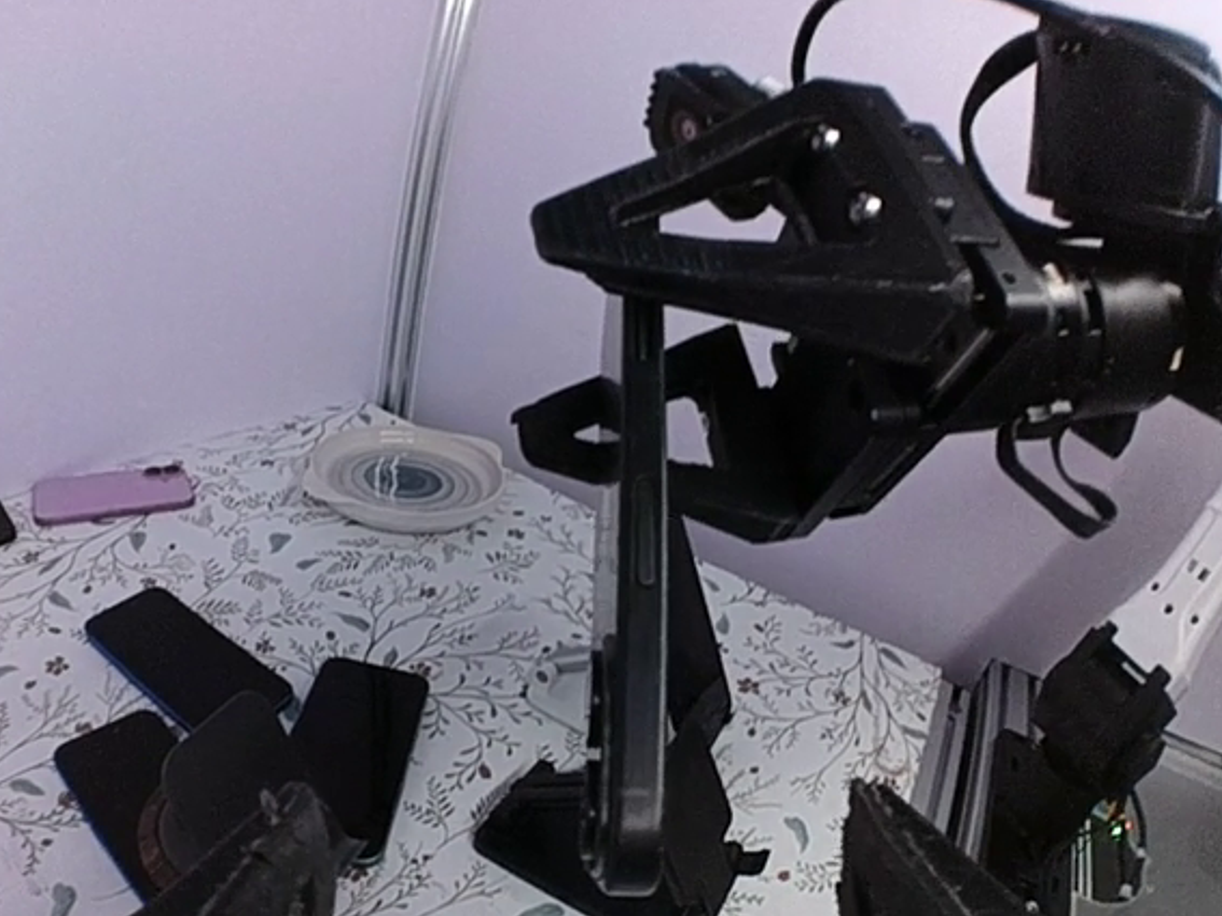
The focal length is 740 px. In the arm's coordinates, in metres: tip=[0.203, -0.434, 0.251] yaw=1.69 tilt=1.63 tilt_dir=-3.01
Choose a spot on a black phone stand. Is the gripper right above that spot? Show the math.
Black phone stand: pixel (531, 833)
Spot straight below the gripper: (586, 829)
Gap right in the picture ≈ 0.023 m, ignoring height (the point only appears left of the landing spot because of the viewpoint)
Gap up in the picture ≈ 0.185 m
Picture right, in the arm's axes = (cos(yaw), sin(yaw)) = (cos(1.69), sin(1.69)) = (-0.119, 0.993)
Picture up, in the arm's axes = (-sin(yaw), cos(yaw)) = (-0.993, -0.119)
Move = gap right * picture right + gap up * picture up = 0.023 * (-0.119, 0.993) + 0.185 * (-0.993, -0.119) = (-0.186, 0.001) m
New position = tip + move = (0.203, -0.434) + (-0.186, 0.001) = (0.017, -0.433) m
Length of the move = sqrt((-0.186)^2 + 0.001^2) = 0.186 m
Lined up (within 0.02 m)? 0.186 >= 0.02, so no
